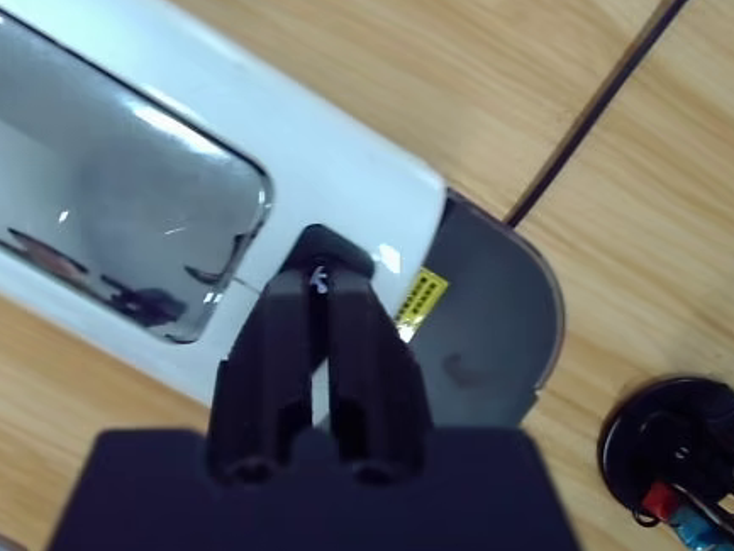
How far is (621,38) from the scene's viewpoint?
33.8 cm

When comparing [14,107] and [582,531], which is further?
[582,531]

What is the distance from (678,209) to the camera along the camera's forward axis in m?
0.358

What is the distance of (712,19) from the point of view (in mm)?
341

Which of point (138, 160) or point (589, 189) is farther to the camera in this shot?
point (589, 189)

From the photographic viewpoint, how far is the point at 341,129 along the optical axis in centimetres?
13.5

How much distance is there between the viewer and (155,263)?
11.8 centimetres

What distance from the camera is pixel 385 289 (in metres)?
0.126

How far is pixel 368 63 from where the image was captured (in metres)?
0.327

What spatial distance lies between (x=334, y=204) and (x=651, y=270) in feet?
1.021

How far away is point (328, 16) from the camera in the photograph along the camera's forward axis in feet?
1.053

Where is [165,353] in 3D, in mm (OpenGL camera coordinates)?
(-53, -21, -128)

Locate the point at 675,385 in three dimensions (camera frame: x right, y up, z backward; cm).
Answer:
(21.3, -7.7, -36.9)

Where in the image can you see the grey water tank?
(485, 312)

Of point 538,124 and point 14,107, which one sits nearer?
point 14,107

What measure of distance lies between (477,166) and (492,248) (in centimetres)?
17.7

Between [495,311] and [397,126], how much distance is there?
0.618 ft

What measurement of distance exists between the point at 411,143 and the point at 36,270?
0.847ft
